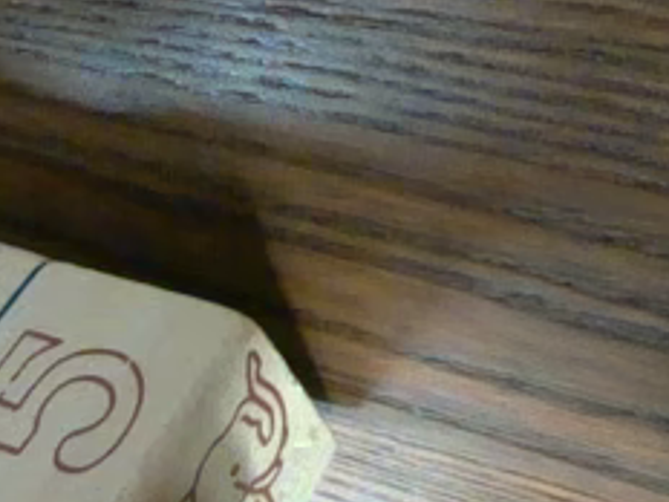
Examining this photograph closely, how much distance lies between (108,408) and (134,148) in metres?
0.03

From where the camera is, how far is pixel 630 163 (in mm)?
83

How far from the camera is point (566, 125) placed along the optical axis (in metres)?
0.09

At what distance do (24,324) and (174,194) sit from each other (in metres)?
0.02

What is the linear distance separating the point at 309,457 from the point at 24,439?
1.30 inches

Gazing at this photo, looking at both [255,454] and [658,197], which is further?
[255,454]

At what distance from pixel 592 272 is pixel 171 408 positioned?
4.5 cm

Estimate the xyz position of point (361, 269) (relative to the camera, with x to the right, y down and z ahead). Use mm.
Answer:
(4, 2, 108)

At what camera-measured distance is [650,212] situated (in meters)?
0.08

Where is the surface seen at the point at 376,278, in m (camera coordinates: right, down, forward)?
(0.005, 0.003, 0.107)

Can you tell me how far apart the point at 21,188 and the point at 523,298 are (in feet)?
0.24

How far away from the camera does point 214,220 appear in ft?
0.38

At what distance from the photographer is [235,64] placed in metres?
0.10

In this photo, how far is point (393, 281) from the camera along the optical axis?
106 mm

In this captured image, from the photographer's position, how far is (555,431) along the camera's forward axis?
0.10 metres

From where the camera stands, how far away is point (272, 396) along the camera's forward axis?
0.361 ft

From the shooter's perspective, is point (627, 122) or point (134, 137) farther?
point (134, 137)

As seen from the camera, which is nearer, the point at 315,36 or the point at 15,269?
the point at 315,36

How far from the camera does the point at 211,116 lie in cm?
10.8

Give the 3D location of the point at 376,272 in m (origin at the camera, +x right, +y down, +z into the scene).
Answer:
(0.005, 0.002, 0.107)

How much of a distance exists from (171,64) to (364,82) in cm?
2.5
